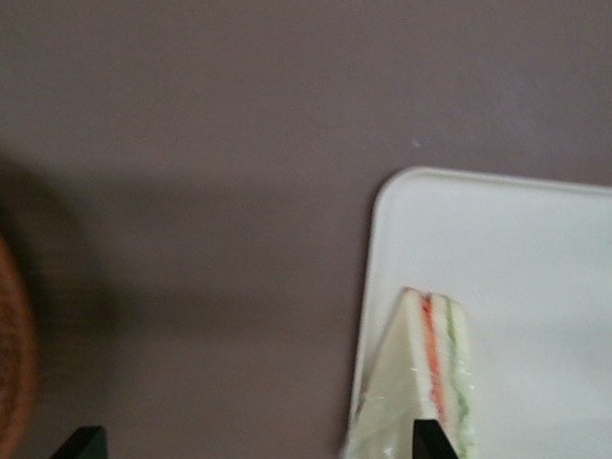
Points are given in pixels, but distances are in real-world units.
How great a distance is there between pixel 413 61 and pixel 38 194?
276 mm

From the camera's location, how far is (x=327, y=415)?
40.3cm

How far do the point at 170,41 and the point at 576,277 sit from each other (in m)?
0.34

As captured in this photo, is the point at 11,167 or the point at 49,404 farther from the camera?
the point at 49,404

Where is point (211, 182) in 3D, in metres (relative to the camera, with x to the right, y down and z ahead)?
(-0.066, -0.033, 0.374)

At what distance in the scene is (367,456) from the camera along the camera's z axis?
398 millimetres

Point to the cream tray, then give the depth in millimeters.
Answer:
[576, 283], 388 millimeters

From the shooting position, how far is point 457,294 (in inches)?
15.25

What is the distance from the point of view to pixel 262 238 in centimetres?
38.1

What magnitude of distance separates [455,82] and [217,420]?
0.31 m

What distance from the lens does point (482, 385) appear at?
399 millimetres

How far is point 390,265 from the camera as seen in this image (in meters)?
0.38

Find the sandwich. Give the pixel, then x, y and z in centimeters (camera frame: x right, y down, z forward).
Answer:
(425, 374), at (8.0, 9.7, 34.0)

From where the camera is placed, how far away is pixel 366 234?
38.3cm

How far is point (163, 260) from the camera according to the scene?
38.1 cm

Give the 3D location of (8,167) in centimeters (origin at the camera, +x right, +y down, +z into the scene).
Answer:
(-20.2, -4.2, 36.8)

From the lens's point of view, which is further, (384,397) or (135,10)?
(384,397)

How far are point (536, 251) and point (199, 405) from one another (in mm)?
281
